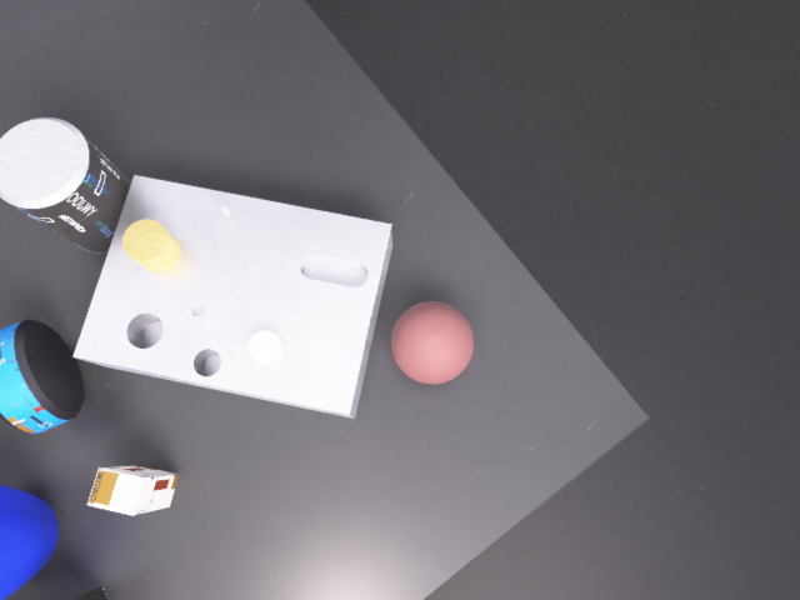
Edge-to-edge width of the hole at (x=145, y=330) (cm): 2.8 centimetres
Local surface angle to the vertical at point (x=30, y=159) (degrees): 90°
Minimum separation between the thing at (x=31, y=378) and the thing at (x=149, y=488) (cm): 5.5 centimetres
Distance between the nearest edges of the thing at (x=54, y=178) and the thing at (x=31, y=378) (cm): 7.2 centimetres
